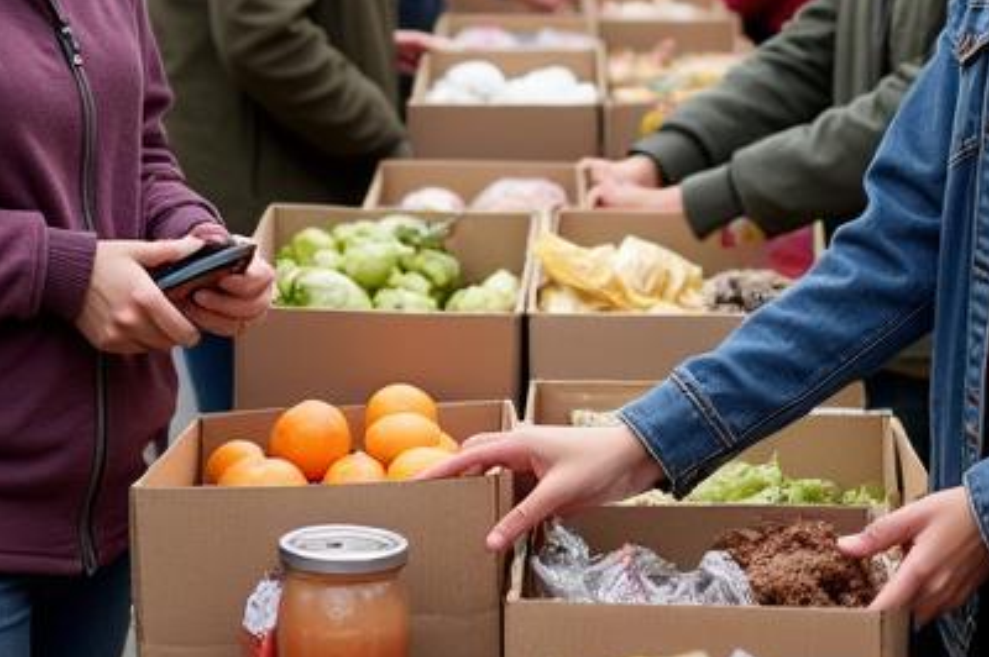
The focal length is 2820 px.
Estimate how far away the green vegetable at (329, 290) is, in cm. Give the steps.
Edges: (276, 288), (368, 293)
Actual size ≈ 15.2 cm
Apparent size = √((368 − 276)² + (293 − 288)²) = 92 px
Depth = focal length × actual size ÷ apparent size = 2820 × 15.2 ÷ 92 = 465.9 cm
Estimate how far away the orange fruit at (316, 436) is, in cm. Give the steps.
Edges: (281, 413), (344, 459)
Actual size ≈ 9.9 cm
Apparent size = √((344 − 281)² + (459 − 413)²) = 78 px
Depth = focal length × actual size ÷ apparent size = 2820 × 9.9 ÷ 78 = 357.9 cm
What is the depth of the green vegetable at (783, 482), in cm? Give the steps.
Edges: (693, 489), (887, 496)
Actual size ≈ 25.1 cm
Apparent size = √((887 − 693)² + (496 − 489)²) = 194 px
Depth = focal length × actual size ÷ apparent size = 2820 × 25.1 ÷ 194 = 364.9 cm
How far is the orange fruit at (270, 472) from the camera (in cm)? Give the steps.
Edges: (222, 478), (309, 481)
Actual size ≈ 10.4 cm
Apparent size = √((309 − 222)² + (481 − 478)²) = 87 px
Depth = focal length × actual size ÷ apparent size = 2820 × 10.4 ÷ 87 = 337.1 cm
